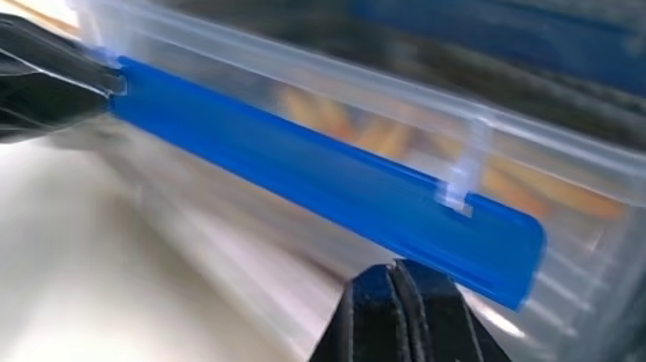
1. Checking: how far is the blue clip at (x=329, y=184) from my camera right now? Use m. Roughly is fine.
The camera is 0.12 metres from the blue clip at (x=329, y=184).
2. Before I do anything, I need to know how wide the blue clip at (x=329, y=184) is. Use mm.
17 millimetres or so.
